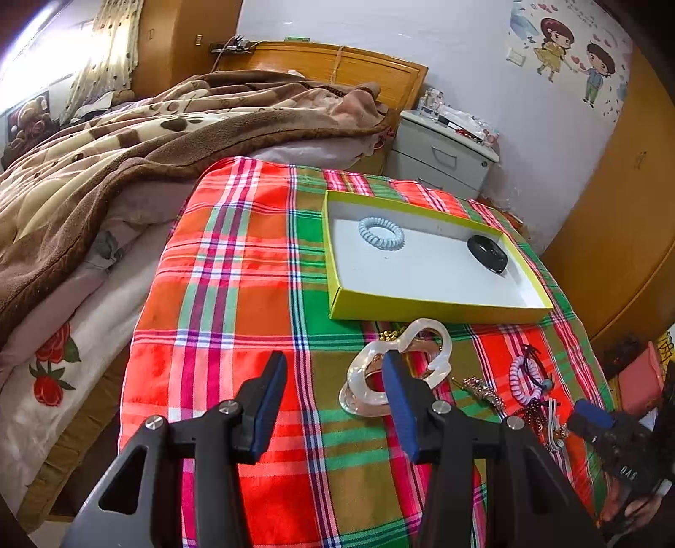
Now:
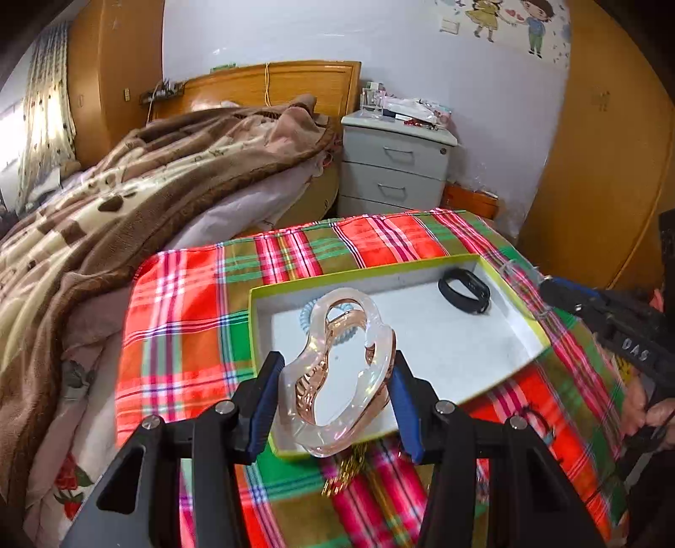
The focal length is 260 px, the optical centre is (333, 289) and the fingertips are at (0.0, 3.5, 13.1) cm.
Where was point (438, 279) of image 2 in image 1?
[468, 238]
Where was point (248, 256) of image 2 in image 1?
[317, 178]
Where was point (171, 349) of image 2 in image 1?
[239, 218]
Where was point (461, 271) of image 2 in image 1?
[487, 240]
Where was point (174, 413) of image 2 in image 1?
[231, 263]
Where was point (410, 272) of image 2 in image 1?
[447, 223]
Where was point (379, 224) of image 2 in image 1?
[425, 191]
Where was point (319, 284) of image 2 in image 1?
[379, 206]
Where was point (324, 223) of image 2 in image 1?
[381, 177]
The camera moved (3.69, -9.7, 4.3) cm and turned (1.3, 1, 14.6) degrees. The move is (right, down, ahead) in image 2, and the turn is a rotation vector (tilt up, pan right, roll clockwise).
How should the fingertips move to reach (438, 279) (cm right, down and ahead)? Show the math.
Same point in image 1: (468, 238)
Lens distortion: too large to triangulate
Depth ≈ 28.6 cm
Right of the camera ≈ 12.3 cm
Down from the camera ≈ -1.2 cm
From the fingertips = (right, down, depth) - fingertips = (12.3, -1.2, 28.6) - (0.0, 3.5, 13.1) = (12.3, -4.7, 15.5) cm
Is that point where the fingertips would close? no
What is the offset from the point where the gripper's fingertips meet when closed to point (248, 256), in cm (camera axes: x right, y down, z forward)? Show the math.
Same point in image 1: (317, 178)
Lens distortion: too large to triangulate
Depth ≈ 30.4 cm
Right of the camera ≈ -10.4 cm
Down from the camera ≈ -4.1 cm
From the fingertips = (right, down, depth) - fingertips = (-10.4, -4.1, 30.4) - (0.0, 3.5, 13.1) = (-10.4, -7.6, 17.3) cm
Is that point where the fingertips would close? no
